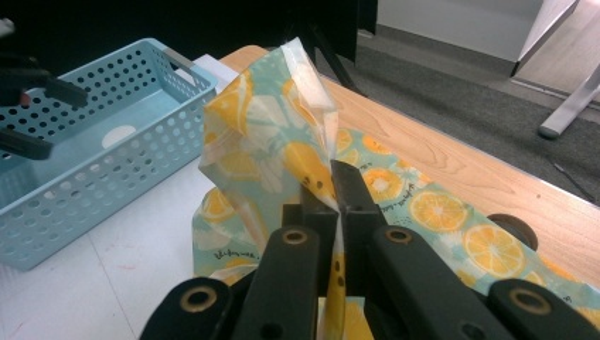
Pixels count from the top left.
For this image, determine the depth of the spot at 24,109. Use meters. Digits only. 0.404
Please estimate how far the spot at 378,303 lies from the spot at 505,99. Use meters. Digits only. 1.530
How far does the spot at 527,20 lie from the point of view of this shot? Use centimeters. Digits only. 123.3
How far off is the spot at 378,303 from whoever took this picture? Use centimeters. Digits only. 7.0
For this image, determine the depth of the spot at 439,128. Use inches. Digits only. 48.7
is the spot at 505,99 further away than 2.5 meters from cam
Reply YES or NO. NO
